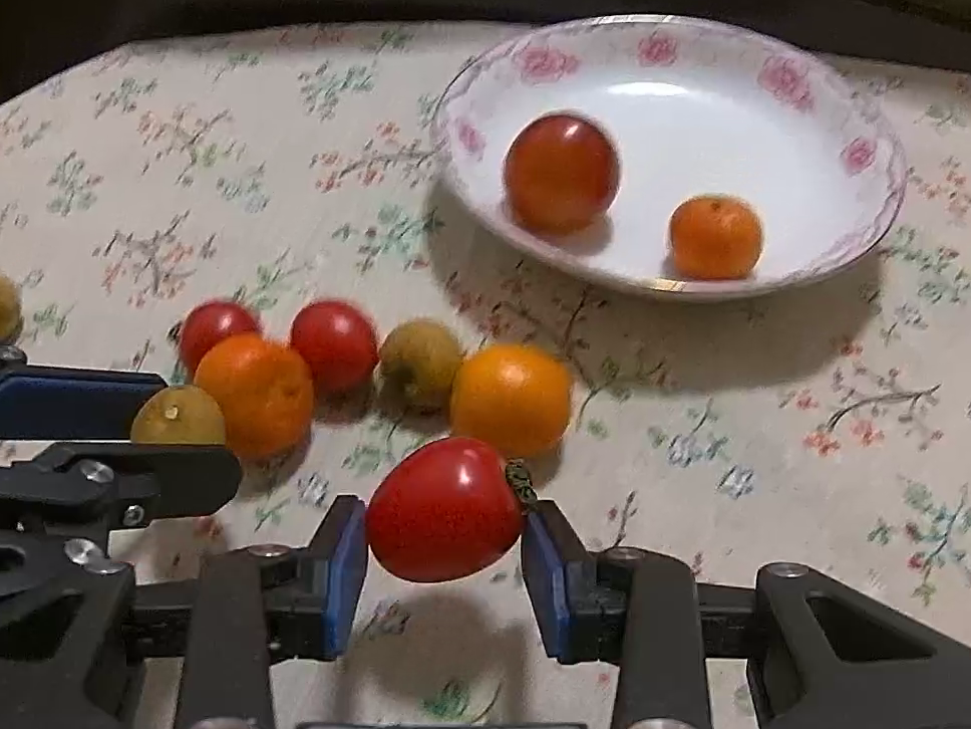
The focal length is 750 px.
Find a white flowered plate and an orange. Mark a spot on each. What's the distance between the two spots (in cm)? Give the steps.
White flowered plate: at (703, 105), depth ≈ 31.5 cm
Orange: at (258, 382), depth ≈ 21.0 cm
Difference across the image ≈ 20.9 cm
Depth difference = 31.5 − 21.0 = 10.5 cm
Distance = √(difference across the image² + depth difference²) = √(20.9² + 10.5²) = 23.4 cm
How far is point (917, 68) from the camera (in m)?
0.329
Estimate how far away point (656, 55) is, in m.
0.326
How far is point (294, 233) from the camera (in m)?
0.297
